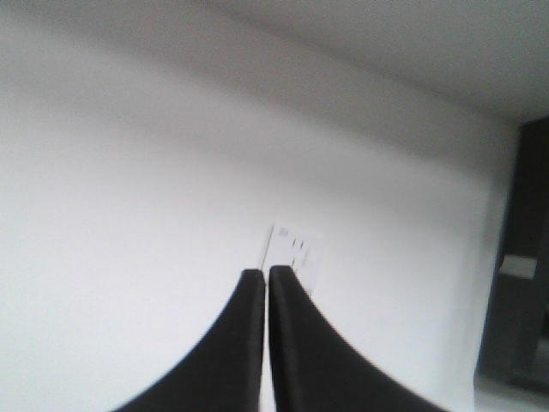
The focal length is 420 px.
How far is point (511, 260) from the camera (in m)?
0.666
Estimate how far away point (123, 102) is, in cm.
56.6
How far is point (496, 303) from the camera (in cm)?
66.8
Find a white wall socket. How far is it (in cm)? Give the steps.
Pixel: (290, 248)
Opposite edges: (267, 249), (319, 268)
Apparent size = √((319 − 267)² + (268 − 249)²) = 55 px
Real size ≈ 8.4 cm
Depth = focal length × real size / apparent size = 420 × 8.4 / 55 = 64.1 cm
